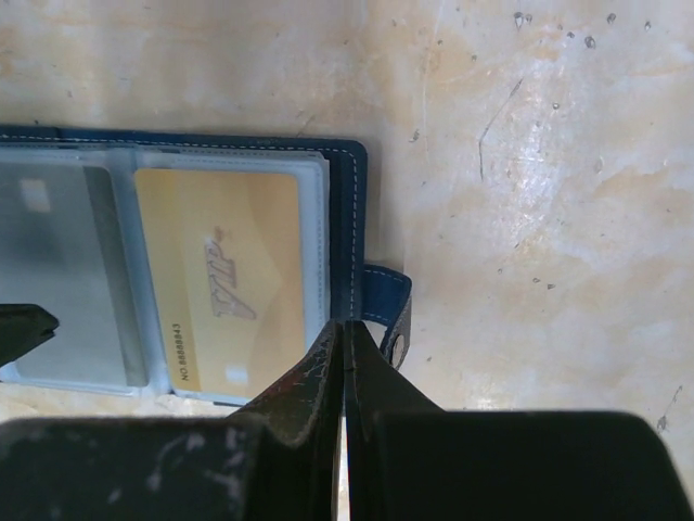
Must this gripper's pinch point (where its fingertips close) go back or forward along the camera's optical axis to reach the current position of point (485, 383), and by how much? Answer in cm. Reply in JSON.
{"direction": "forward", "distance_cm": 2.7}

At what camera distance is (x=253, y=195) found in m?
0.15

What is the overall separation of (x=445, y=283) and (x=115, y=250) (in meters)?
0.11

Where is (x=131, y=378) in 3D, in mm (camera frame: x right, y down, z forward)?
(-82, 45, 180)

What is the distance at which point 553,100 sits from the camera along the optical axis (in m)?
0.14

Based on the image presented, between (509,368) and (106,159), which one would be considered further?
(509,368)

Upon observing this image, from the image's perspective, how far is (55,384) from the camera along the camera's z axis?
0.19 meters

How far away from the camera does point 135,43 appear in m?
0.14

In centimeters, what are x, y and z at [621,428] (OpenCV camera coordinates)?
(2.0, 1.2, 3.3)

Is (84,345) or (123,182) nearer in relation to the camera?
(123,182)

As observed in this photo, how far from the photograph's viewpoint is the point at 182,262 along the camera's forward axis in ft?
0.52

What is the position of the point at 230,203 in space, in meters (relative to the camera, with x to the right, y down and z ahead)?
(-0.037, -0.018, 0.149)

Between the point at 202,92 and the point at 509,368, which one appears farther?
the point at 509,368

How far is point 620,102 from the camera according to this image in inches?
5.27

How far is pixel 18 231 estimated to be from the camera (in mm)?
162

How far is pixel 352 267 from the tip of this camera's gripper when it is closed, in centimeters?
2.0

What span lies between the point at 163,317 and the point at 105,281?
2.3 centimetres

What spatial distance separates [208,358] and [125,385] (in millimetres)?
38

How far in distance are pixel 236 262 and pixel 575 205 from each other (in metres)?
0.11

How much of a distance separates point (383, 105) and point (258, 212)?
50 mm

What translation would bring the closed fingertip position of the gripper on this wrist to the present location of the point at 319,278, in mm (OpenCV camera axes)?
(-9, -16, 4)

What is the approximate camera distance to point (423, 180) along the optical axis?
150 millimetres

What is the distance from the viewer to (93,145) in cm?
15.0

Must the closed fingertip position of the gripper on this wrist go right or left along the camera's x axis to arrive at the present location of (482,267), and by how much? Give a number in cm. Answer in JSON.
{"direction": "right", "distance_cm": 4.6}
